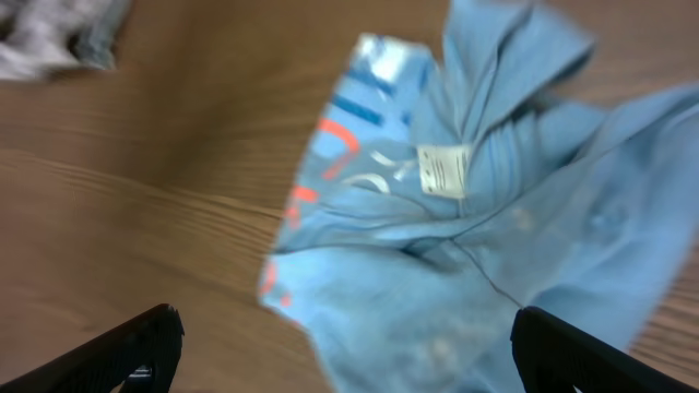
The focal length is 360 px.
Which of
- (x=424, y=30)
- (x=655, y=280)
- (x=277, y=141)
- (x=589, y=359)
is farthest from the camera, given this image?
(x=277, y=141)

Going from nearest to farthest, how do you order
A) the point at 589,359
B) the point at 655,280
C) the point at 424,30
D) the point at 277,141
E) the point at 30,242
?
the point at 589,359 < the point at 655,280 < the point at 424,30 < the point at 277,141 < the point at 30,242

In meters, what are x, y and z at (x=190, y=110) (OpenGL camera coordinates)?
(-0.146, 0.079, -0.330)

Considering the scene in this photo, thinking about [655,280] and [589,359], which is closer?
[589,359]

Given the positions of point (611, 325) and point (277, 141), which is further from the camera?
point (277, 141)

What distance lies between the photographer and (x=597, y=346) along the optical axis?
6.8 cm

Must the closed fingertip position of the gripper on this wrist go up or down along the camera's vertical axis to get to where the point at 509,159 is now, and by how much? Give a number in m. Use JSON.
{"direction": "up", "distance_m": 0.053}

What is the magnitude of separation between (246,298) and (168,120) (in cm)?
18.9

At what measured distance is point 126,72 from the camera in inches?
14.83

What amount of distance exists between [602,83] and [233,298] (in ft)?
0.973

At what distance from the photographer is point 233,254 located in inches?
11.73

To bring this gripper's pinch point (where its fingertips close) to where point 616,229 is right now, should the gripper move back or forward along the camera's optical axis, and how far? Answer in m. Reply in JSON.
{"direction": "forward", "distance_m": 0.072}

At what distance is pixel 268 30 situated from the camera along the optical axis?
29.6 cm

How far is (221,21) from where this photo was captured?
0.321 metres

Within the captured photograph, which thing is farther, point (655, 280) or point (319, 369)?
point (319, 369)

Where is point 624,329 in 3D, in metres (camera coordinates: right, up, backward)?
(0.134, -0.065, -0.169)

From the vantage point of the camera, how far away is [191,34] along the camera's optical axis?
33.6 cm

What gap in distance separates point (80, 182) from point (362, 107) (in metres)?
0.353

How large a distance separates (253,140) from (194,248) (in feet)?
0.370

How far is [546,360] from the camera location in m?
0.080

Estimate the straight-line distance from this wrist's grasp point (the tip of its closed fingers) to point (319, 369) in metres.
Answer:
0.188

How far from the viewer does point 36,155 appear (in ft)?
1.462

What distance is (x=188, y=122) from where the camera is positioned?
1.086ft

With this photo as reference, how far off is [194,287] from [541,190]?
0.931ft

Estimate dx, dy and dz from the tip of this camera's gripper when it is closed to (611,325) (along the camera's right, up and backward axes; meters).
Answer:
(0.129, -0.029, -0.075)

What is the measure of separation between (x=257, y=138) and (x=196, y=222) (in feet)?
0.320

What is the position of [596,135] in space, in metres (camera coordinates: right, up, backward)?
(0.129, 0.030, -0.181)
